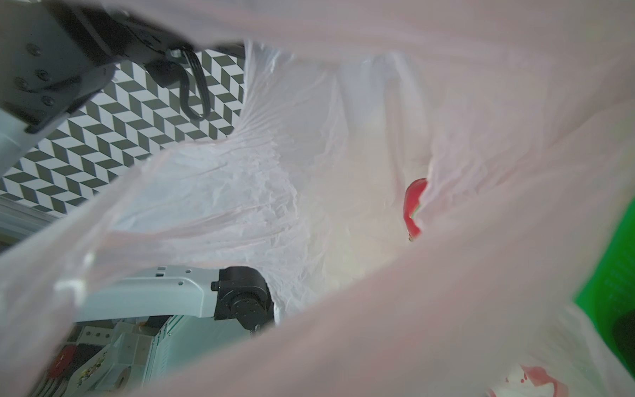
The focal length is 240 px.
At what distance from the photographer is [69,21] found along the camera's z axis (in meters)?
0.195

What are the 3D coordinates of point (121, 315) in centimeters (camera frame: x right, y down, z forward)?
(-24.7, 14.1, 33.2)

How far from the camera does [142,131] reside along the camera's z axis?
1.913ft

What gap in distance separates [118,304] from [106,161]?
0.406 meters

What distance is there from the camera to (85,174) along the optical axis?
0.601m

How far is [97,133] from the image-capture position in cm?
57.1

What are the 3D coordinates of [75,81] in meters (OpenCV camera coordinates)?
(-0.173, -0.079, 0.200)

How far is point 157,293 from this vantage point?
327 millimetres

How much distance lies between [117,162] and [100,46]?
19.52 inches

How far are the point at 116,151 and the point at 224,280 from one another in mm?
451

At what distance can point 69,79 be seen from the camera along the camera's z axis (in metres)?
0.198

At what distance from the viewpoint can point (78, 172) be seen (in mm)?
598

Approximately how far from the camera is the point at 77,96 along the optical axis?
0.683 ft

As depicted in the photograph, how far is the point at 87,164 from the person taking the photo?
594 millimetres

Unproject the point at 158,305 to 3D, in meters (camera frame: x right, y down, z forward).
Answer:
(-0.205, 0.132, 0.334)
